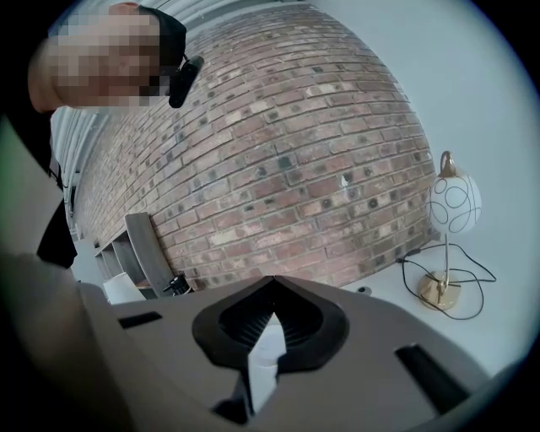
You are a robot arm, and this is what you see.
(1) Tell me how far into the scene the spot at (380, 131) sits, measured from the camera. (in cm) Roughly is fine.
Solution: 35 cm
(2) Quick one: depth of the spot at (326, 133) in cm? Roughly is fine.
Solution: 38 cm
(3) what depth is the spot at (241, 266) at
(in cm) Roughly is fine.
Solution: 47 cm
(4) What's the camera depth reading for the spot at (245, 260) in cm? Roughly is fine.
Solution: 47 cm
(5) Estimate how far from the lens the spot at (166, 144) is. (in cm) Roughly is fine.
Solution: 44 cm
(6) What distance separates the spot at (347, 134) from the camera in cm? Roughly is fine.
Solution: 37 cm
(7) Depth of the spot at (342, 233) from the viewer in cm? Roughly is fine.
Solution: 42 cm
